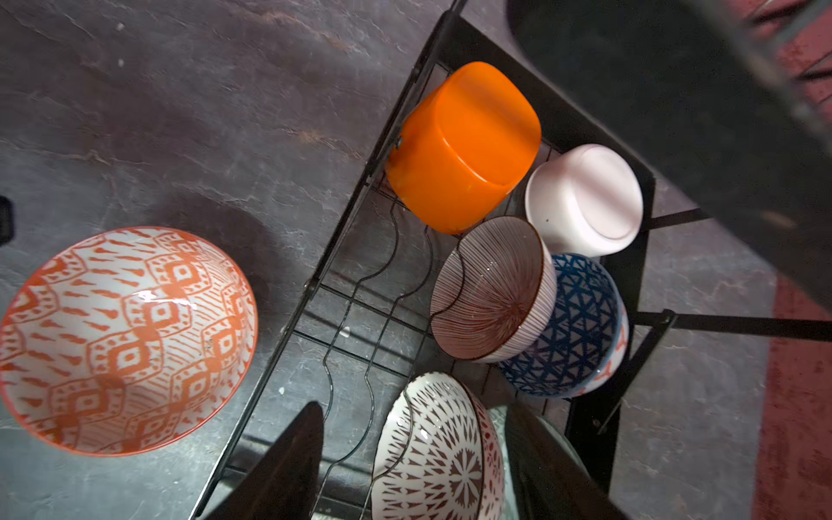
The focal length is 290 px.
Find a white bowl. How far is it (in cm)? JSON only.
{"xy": [585, 204], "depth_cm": 26.4}
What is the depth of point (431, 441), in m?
0.240
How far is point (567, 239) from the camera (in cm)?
27.5
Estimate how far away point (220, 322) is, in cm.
21.1
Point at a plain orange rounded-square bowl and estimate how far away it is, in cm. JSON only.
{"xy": [460, 159], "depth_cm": 19.7}
